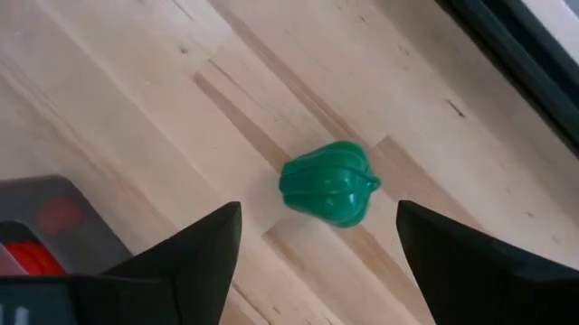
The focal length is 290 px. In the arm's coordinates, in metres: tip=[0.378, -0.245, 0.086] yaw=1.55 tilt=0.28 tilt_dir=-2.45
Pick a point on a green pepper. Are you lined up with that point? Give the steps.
Green pepper: pixel (328, 181)
Spot straight below the gripper: (332, 186)
Offset right in the image ≈ -0.002 m
Offset up in the image ≈ 0.002 m
Image right, in the arm's axes = (cos(yaw), sin(yaw)) = (cos(1.55), sin(1.55)) = (0.021, 1.000)
Image up, in the arm's axes = (-sin(yaw), cos(yaw)) = (-1.000, 0.021)
Move = offset right × image right + offset up × image up = -0.002 × (0.021, 1.000) + 0.002 × (-1.000, 0.021) = (-0.002, -0.002) m
Goal = tip + move = (0.378, -0.245) + (-0.002, -0.002) = (0.376, -0.247) m
Distance to move = √((-0.002)² + (-0.002)²) = 0.003 m
Lined up (within 0.02 m)? 0.003 < 0.02, so yes
